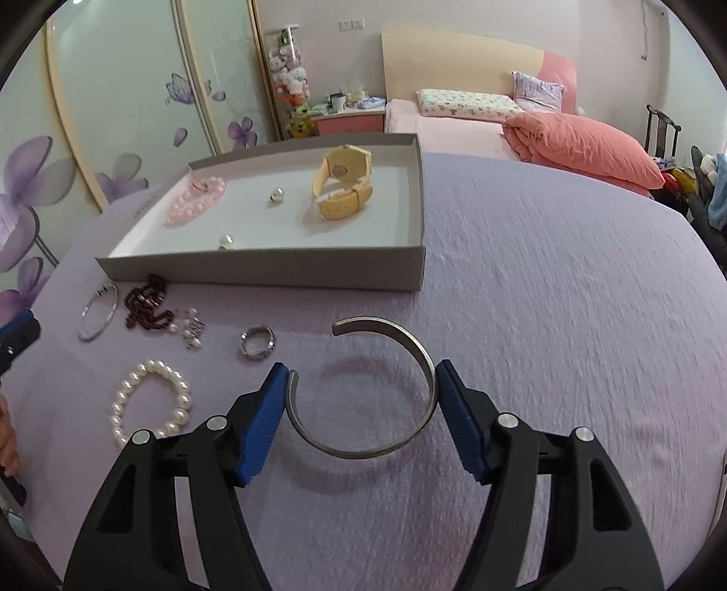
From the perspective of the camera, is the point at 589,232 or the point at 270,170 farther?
the point at 270,170

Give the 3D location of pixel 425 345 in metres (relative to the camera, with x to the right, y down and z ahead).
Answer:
(0.033, 0.026, 0.144)

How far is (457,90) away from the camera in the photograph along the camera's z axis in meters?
1.491

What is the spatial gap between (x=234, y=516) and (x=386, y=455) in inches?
3.21

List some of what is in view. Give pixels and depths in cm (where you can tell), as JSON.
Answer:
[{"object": "pink bracelet", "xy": [196, 202]}, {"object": "purple cloth", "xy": [545, 318], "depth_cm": 14.5}, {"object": "yellow watch", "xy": [343, 186]}, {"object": "open cuff bangle", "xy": [386, 409]}]

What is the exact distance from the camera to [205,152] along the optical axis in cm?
118.2

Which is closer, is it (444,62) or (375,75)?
(444,62)

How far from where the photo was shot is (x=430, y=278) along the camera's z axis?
0.174 m

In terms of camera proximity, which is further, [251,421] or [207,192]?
[207,192]

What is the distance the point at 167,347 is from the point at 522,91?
2.200 m

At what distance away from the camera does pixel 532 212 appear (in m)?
0.216

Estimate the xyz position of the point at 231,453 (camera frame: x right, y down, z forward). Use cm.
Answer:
(-3.7, 4.5, 6.4)

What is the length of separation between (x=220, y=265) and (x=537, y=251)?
9.01 inches

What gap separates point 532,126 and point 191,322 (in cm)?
122.5

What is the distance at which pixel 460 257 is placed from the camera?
0.606 ft

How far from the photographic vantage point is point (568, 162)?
0.731 meters

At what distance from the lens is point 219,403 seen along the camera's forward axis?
131 millimetres

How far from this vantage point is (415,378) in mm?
133
